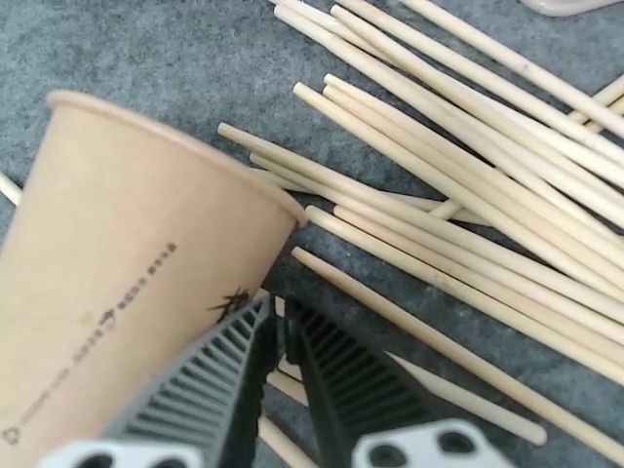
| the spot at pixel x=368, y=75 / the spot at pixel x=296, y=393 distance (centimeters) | 11.9 |
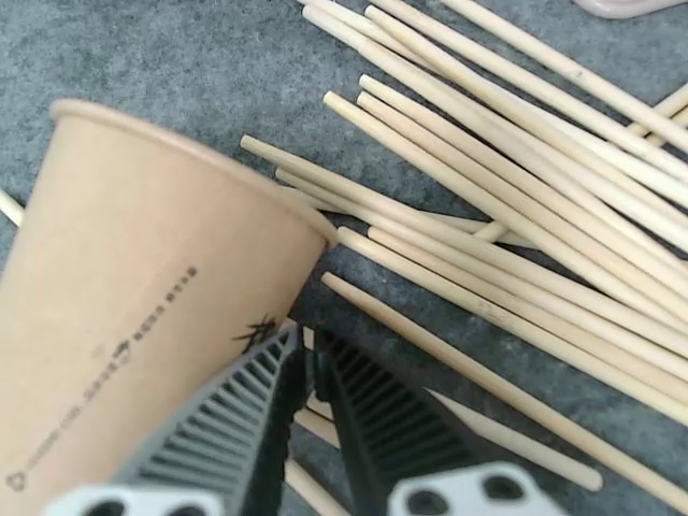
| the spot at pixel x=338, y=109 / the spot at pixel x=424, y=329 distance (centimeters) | 8.1 |
